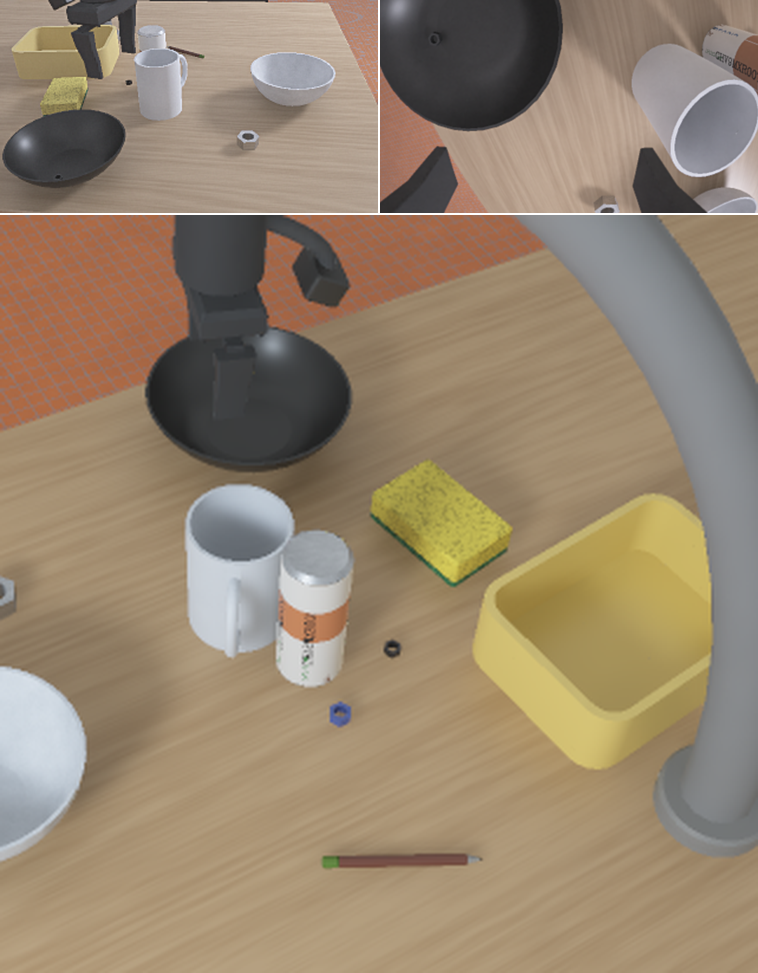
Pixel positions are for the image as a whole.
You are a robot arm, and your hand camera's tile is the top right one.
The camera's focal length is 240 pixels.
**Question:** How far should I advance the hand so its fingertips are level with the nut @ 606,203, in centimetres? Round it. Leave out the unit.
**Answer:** 14

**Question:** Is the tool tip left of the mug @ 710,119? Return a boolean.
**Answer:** True

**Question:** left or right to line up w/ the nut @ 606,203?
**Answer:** right

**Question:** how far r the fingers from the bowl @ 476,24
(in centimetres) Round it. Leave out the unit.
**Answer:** 17

